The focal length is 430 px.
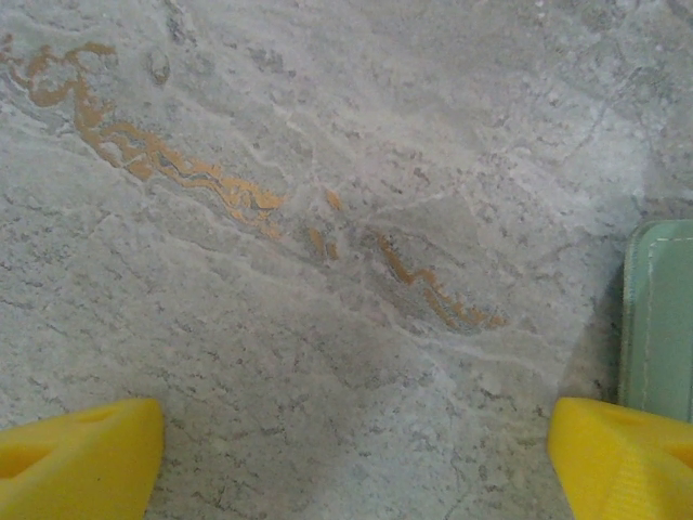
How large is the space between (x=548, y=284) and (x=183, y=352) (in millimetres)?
81

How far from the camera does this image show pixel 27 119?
0.303ft

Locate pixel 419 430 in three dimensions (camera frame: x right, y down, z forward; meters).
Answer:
(0.015, 0.037, 0.093)

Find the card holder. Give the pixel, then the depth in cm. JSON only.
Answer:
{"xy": [661, 313], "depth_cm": 8.1}

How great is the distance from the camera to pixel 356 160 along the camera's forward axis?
0.091 metres

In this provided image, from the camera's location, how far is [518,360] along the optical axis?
9.2cm

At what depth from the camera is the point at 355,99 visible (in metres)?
0.090

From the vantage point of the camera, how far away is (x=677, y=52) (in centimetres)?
8.8

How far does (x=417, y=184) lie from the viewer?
9.1cm

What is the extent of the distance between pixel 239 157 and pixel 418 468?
7.9 cm

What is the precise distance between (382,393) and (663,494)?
0.165 ft

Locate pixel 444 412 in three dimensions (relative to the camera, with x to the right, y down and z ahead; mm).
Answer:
(20, 33, 93)

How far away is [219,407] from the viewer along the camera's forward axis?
9.4 centimetres

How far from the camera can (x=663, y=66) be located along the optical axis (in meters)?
0.088
